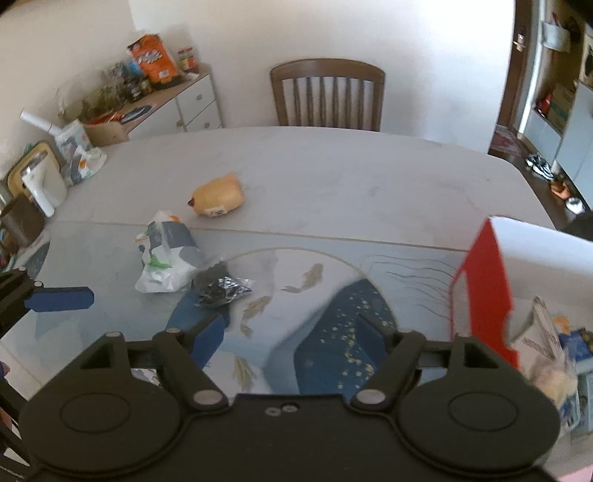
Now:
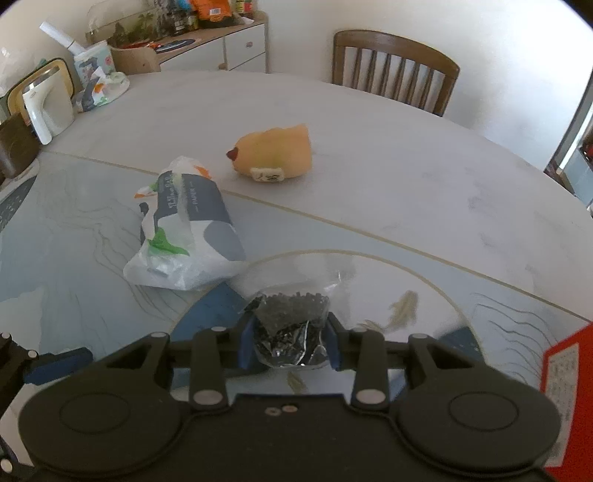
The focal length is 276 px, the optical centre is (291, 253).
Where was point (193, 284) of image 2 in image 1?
[178, 286]
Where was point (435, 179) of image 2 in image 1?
[340, 183]
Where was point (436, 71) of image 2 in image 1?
[365, 81]
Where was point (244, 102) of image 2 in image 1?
[197, 159]
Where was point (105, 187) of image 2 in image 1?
[109, 241]
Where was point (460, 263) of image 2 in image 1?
[358, 238]
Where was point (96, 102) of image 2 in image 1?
[83, 176]
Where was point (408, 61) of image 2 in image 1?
[339, 79]
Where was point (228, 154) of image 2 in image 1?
[189, 203]
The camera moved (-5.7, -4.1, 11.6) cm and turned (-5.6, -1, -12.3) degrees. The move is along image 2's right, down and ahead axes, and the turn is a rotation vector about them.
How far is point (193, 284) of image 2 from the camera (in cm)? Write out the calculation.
In image 1: (178, 286)
Lens distortion: too large to triangulate
Depth ~ 18.1 cm
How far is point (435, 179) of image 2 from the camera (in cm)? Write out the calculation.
In image 1: (340, 183)
Lens distortion: too large to triangulate
Depth ~ 27.4 cm
